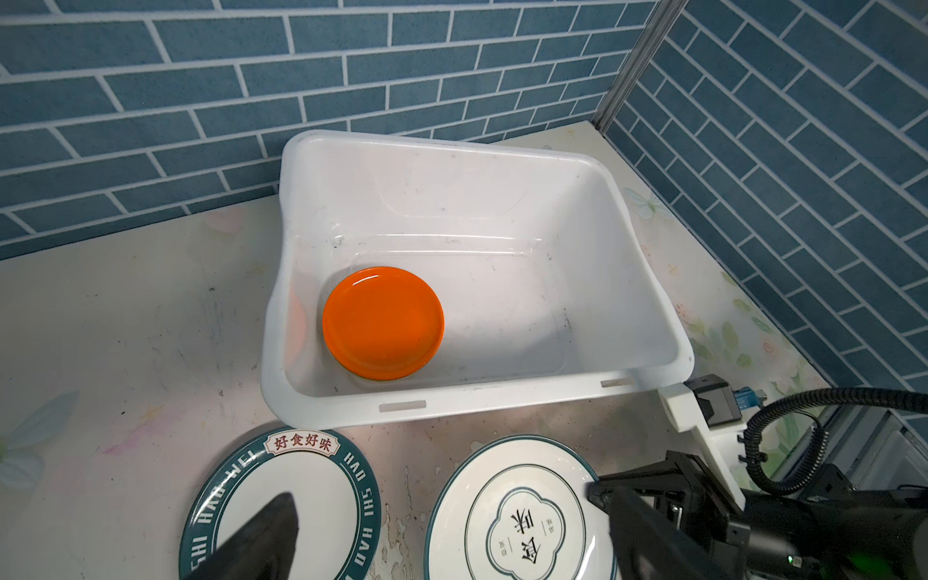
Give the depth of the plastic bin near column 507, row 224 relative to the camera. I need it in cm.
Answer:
53.4
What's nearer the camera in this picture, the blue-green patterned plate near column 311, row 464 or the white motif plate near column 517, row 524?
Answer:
white motif plate
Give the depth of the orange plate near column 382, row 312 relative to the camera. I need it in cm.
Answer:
42.4
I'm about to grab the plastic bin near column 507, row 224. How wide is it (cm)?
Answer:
41.8
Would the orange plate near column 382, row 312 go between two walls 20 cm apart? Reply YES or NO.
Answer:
YES
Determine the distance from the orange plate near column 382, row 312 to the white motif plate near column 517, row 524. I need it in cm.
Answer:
26.9
